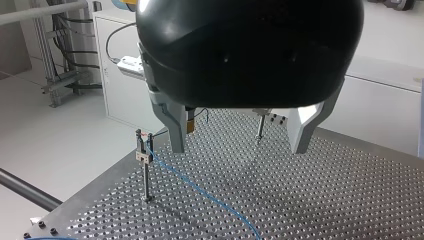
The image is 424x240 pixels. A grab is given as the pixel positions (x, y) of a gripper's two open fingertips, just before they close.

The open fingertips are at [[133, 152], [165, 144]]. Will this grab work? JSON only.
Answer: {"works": true}

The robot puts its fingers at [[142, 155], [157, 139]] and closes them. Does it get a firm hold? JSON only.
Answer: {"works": true}

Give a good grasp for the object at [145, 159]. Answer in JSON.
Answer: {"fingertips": [[128, 139], [160, 152]]}

